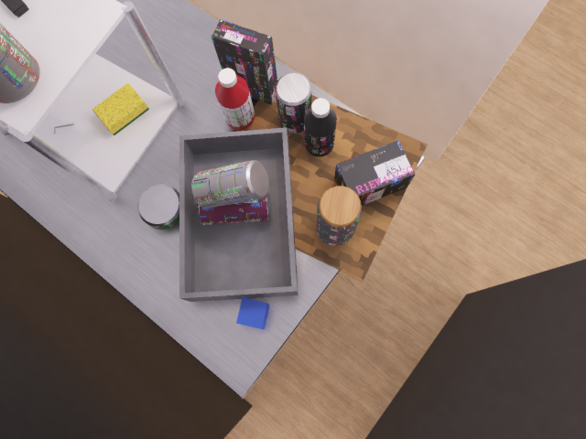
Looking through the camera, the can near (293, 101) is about 82.9 centimeters away.
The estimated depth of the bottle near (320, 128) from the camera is 82.0 centimeters.
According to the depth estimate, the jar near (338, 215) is 74.3 centimeters from the camera.
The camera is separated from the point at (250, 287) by 87.0 centimeters.
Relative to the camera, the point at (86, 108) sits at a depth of 97.3 centimeters.
